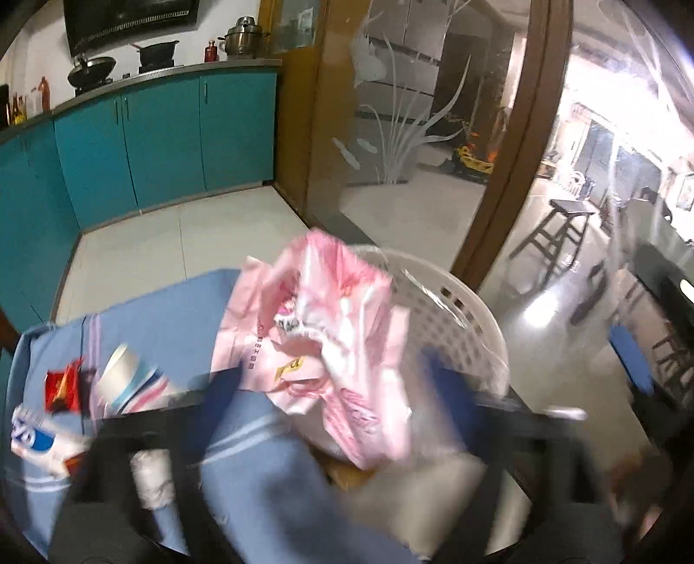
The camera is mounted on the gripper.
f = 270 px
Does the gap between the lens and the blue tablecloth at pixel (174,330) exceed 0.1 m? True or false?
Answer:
true
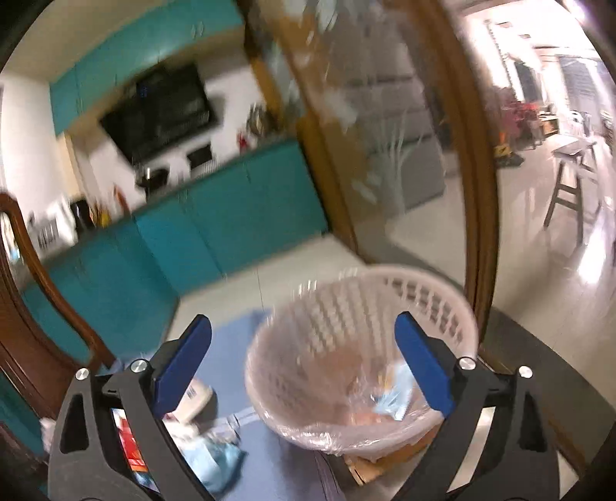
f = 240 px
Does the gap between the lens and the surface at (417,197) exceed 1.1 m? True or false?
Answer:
false
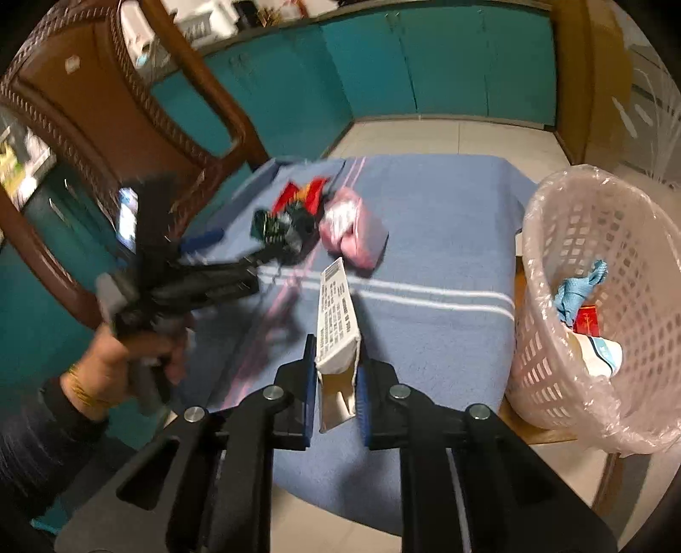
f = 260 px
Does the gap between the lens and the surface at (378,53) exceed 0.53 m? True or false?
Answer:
true
